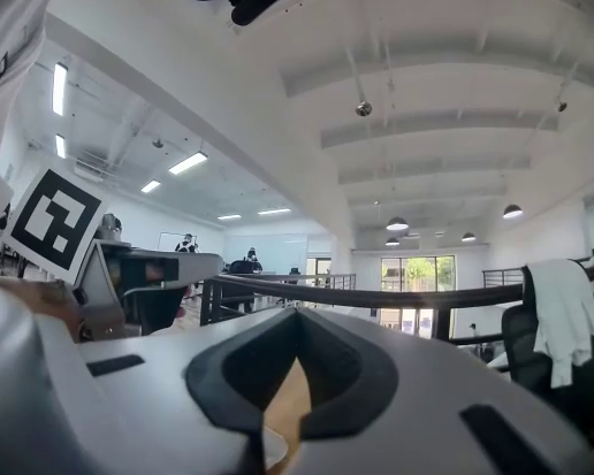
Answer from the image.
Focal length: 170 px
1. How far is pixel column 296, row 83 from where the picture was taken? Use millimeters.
1941
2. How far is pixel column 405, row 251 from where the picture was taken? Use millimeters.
5401
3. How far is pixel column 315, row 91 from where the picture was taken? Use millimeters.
2037
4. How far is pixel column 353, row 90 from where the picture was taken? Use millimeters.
1997
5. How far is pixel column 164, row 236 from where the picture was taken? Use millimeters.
4050
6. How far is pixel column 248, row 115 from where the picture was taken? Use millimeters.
1498
